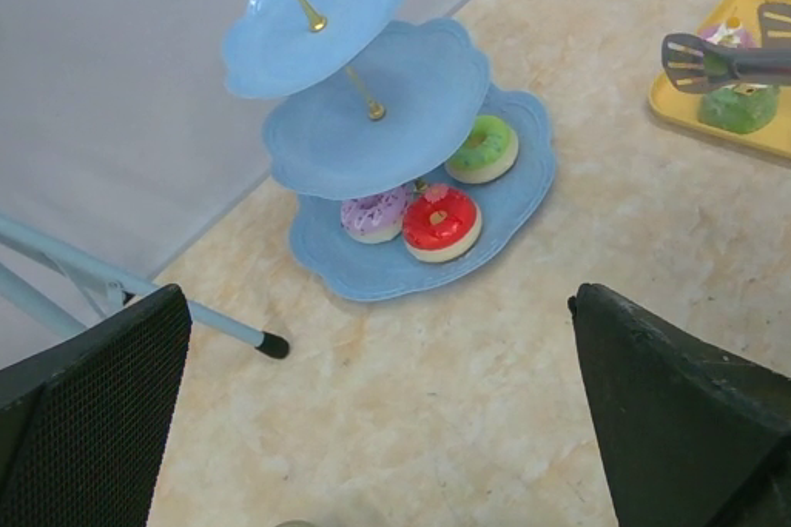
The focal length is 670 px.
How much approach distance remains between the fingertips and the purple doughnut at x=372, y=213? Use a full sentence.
Along where the gripper points, the separation between its tips and the purple doughnut at x=372, y=213 is 30.2 cm.
